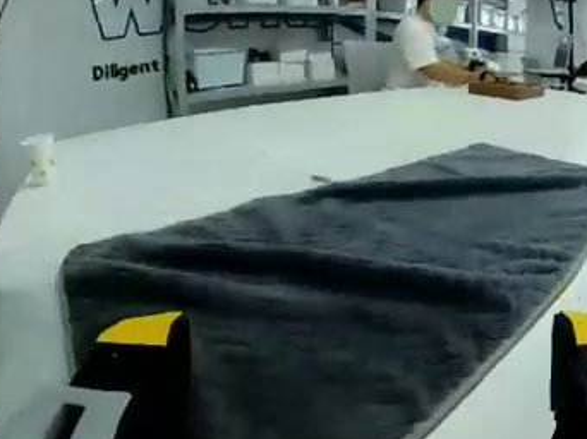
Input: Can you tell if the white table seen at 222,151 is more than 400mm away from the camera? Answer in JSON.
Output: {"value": true}
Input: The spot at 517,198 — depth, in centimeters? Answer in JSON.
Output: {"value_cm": 39.2}
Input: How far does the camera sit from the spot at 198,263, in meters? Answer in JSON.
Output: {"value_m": 0.319}
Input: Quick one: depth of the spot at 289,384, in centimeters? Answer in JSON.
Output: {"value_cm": 20.1}
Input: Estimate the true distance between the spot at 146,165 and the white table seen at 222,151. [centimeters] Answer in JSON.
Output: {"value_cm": 15.4}
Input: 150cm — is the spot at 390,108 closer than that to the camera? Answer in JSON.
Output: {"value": true}
